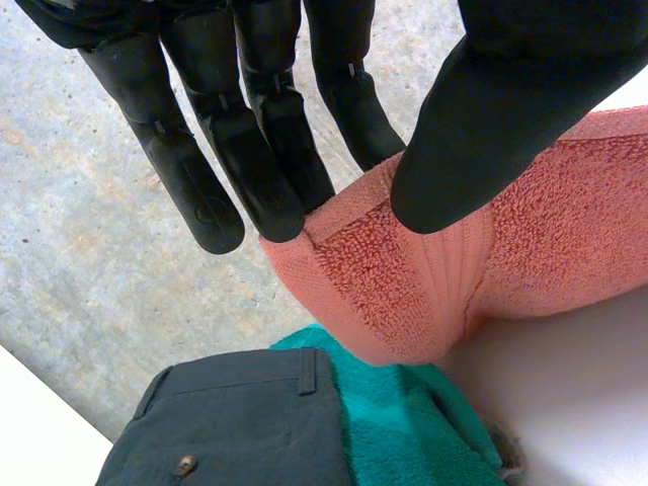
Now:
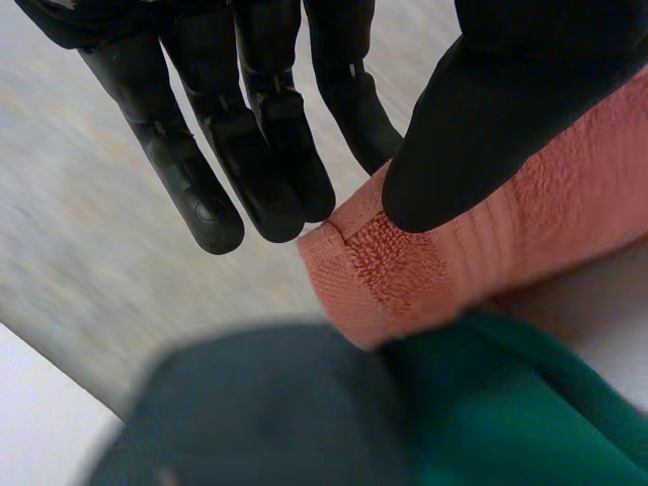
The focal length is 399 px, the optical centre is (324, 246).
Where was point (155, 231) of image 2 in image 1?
[145, 262]
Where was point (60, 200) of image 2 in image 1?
[60, 232]
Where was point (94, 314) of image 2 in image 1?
[84, 335]
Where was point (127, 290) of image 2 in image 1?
[116, 314]
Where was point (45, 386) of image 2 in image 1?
[33, 401]
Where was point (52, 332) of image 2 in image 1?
[42, 351]
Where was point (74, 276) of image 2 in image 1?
[68, 301]
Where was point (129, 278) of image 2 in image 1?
[118, 304]
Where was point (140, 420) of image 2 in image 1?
[159, 421]
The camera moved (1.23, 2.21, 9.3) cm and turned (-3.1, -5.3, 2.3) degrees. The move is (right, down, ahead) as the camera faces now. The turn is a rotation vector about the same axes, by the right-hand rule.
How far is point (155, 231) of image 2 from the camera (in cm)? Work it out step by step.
Match in image 1: (145, 262)
Lens distortion: small
Corrected for the turn = (145, 262) rotated by (3.1, 5.3, -2.3) degrees = (188, 246)
Disparity in x = 188 - 155 = 33 px
Pixels from centre = 188 - 324 = -136 px
Depth = (focal length · move right - pixels from centre · move ahead) / disparity = (399 · 1.23 - (-136) · 9.3) / 33 = (490.77 - (-1264.8)) / 33 = 1755.57 / 33 = 53.2 cm
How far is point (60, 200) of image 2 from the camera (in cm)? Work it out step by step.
Match in image 1: (60, 232)
Lens distortion: small
Corrected for the turn = (60, 232) rotated by (3.1, 5.3, -2.3) degrees = (109, 221)
Disparity in x = 109 - 60 = 49 px
Pixels from centre = 109 - 324 = -215 px
Depth = (focal length · move right - pixels from centre · move ahead) / disparity = (399 · 1.23 - (-215) · 9.3) / 49 = (490.77 - (-1999.5)) / 49 = 2490.27 / 49 = 50.8 cm
